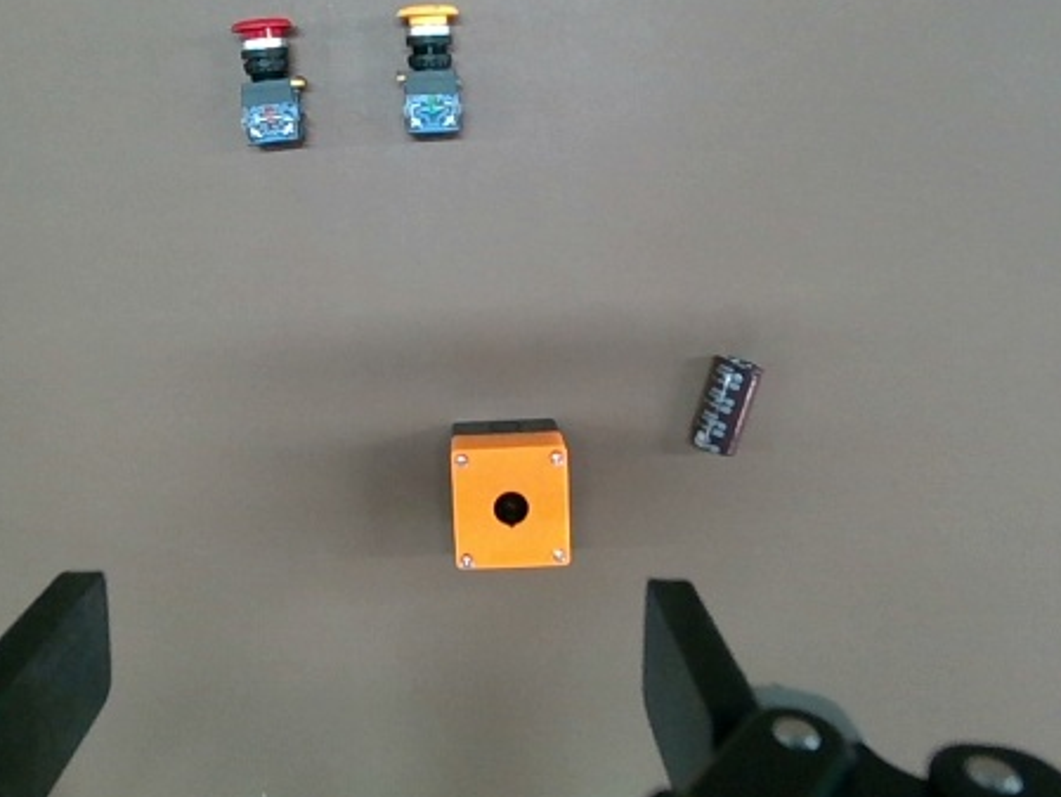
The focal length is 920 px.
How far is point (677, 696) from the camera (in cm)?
12.9
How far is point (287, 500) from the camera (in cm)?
63.7
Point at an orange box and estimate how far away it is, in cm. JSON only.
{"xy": [511, 467], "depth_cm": 56.9}
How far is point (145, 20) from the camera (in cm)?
59.6
